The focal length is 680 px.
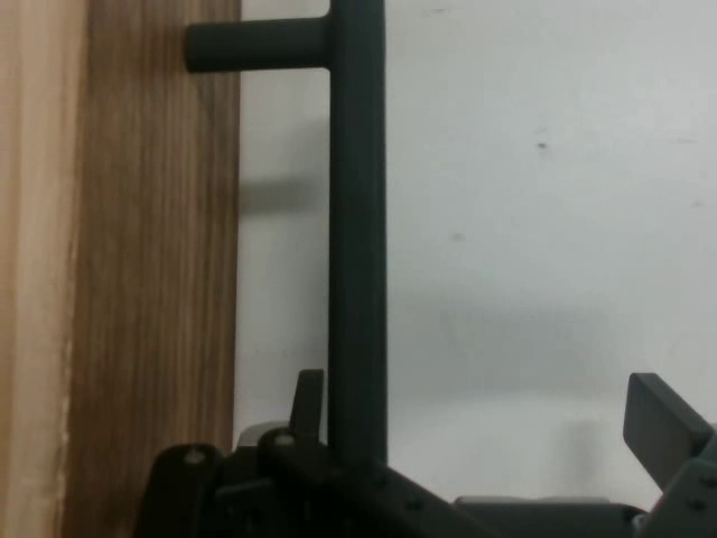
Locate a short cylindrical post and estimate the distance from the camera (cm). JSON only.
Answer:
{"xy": [258, 45], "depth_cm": 16.6}

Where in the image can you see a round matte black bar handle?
(355, 223)

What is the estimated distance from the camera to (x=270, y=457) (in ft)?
0.407

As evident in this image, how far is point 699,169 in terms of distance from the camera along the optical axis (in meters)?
0.224

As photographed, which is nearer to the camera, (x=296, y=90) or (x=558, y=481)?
(x=558, y=481)

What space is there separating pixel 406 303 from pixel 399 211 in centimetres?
3.2

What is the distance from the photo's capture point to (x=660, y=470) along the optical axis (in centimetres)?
15.4

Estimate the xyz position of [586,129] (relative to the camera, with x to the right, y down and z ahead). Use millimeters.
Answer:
(77, -47, 231)

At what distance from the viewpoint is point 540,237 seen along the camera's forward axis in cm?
22.8

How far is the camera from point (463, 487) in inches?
8.58

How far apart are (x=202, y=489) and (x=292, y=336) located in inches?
4.81

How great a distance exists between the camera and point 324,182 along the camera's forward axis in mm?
241

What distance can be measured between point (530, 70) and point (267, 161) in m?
0.097

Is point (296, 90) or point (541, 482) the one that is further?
point (296, 90)

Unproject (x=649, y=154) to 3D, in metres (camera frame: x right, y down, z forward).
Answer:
(0.096, -0.038, 0.227)

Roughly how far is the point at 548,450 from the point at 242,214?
13.0cm

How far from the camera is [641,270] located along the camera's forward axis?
222 millimetres

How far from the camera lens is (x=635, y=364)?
0.713ft
